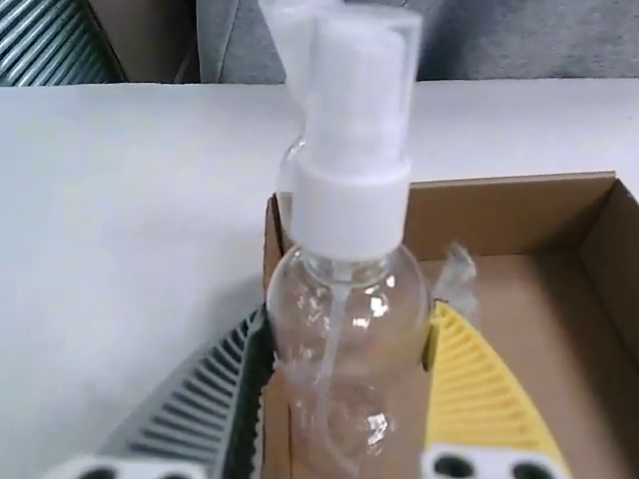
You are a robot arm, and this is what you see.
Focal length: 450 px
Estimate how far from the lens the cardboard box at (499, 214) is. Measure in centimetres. Around 22.1 cm.
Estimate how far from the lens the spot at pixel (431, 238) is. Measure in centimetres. Around 23.3 cm.
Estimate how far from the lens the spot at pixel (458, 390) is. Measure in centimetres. Around 9.7 cm.
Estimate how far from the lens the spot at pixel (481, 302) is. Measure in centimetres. Around 22.6 cm.
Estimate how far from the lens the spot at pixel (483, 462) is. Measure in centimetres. Around 7.5 cm.
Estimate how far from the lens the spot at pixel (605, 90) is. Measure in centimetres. Around 36.6 cm.
